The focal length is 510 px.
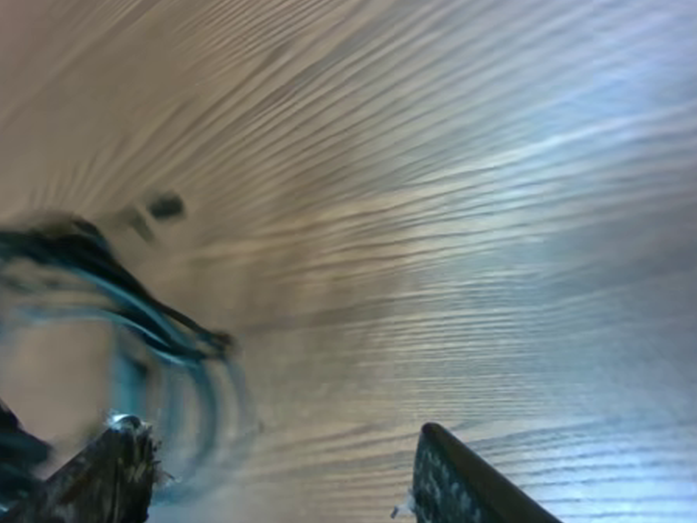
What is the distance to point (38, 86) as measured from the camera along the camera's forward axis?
486mm

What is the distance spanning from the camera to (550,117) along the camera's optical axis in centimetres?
28.8

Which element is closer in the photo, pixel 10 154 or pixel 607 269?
pixel 607 269

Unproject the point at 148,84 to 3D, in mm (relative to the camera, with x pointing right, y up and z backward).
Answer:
(-173, 153, -417)

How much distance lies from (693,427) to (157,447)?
45.5 cm

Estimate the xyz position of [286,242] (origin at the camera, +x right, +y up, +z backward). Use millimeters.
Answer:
(-48, 14, -384)

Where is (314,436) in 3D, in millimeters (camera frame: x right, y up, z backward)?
(-29, -143, -409)

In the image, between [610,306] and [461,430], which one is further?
[461,430]

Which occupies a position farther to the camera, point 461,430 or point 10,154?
point 10,154

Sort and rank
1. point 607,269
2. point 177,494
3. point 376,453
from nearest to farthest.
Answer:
point 607,269, point 376,453, point 177,494

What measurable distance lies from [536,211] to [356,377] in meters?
0.17

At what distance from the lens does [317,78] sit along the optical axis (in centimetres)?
34.5

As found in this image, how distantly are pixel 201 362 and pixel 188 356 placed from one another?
16mm

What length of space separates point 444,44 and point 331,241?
14.6 cm

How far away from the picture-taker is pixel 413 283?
1.128 feet

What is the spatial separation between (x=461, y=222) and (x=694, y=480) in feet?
0.61

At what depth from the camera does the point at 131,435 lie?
80mm

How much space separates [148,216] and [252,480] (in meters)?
0.26

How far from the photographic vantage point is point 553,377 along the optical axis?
31.6cm

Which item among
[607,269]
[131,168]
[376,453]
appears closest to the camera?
[607,269]

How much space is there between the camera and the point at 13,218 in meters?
0.56

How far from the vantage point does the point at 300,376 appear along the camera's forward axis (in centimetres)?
40.3

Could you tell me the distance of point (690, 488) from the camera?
29.6 cm
